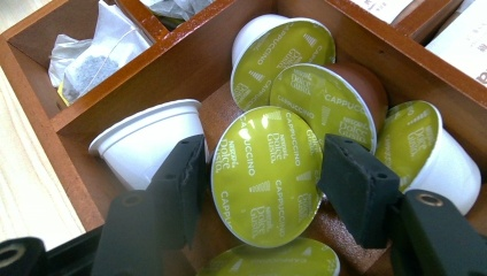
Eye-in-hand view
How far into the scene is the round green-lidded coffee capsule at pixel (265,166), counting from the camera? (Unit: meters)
It's roughly 0.087 m from the lens.
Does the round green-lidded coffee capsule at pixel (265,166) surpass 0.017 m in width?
Yep.
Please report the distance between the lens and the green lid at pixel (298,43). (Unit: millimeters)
The camera is 108 mm from the green lid at pixel (298,43).
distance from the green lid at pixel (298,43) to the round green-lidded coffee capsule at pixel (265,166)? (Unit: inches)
I get 2.3 in.
